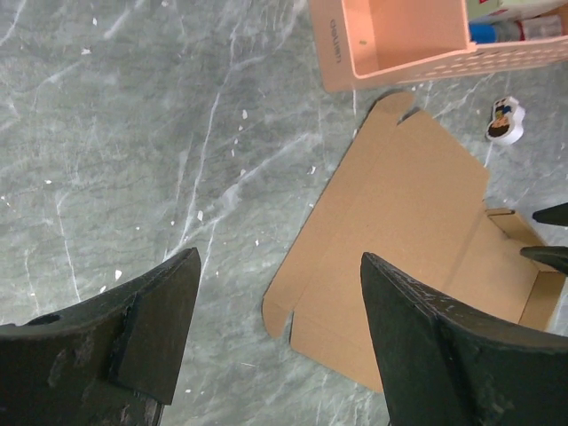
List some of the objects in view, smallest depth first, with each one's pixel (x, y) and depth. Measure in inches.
1. pink plastic bin: [360, 43], 11.7 in
2. brown cardboard box: [406, 193], 13.1 in
3. small white figurine: [506, 128], 14.0 in

